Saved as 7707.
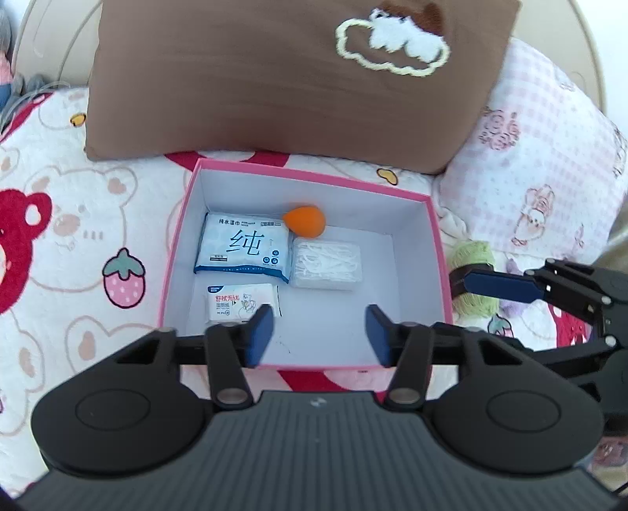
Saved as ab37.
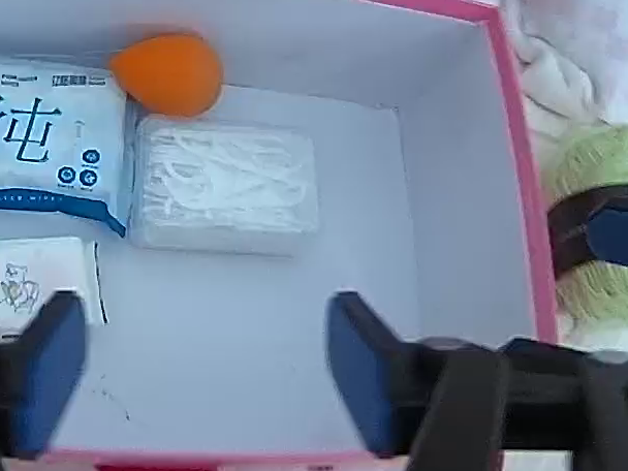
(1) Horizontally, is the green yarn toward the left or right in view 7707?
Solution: right
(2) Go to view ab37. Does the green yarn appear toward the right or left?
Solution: right
